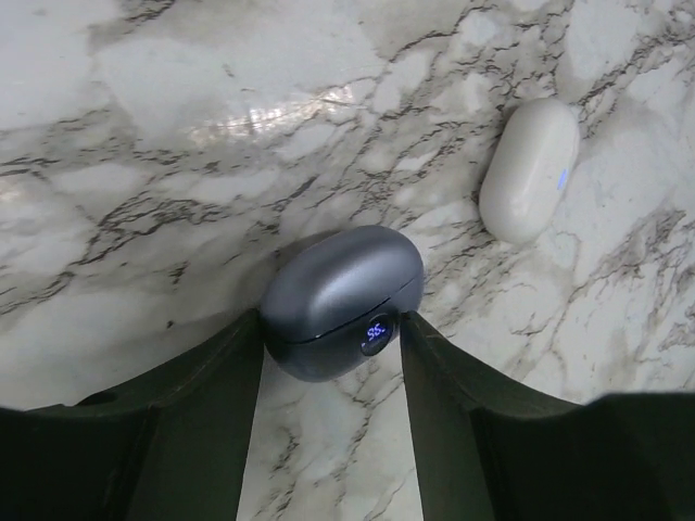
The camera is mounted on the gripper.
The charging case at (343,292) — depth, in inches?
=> 5.1 inches.
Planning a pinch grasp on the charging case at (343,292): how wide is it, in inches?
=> I'd say 1.7 inches.
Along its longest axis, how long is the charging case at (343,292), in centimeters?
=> Estimated 6.0 centimeters.
